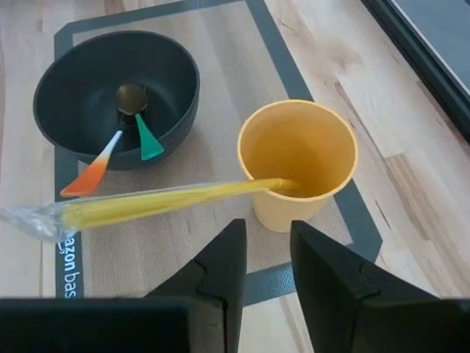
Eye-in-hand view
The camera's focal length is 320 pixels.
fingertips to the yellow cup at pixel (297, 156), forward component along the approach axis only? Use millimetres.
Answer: 171
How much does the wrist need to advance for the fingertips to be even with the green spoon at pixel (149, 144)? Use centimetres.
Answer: 14.1
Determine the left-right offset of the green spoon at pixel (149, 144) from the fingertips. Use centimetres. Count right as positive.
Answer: -8.0
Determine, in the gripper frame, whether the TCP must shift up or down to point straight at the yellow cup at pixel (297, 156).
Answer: down
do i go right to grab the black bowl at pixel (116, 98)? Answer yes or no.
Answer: No
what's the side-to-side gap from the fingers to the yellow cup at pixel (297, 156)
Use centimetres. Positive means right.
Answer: 3.9
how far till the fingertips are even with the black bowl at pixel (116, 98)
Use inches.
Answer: 9.7
